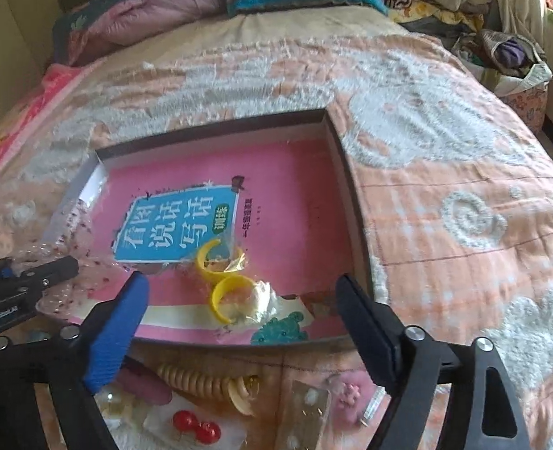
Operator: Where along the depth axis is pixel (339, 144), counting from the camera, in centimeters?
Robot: 23.4 centimeters
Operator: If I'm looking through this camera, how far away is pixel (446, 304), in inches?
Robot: 6.7 inches
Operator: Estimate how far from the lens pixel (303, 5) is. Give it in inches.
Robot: 30.8 inches
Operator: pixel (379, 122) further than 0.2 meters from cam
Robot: yes
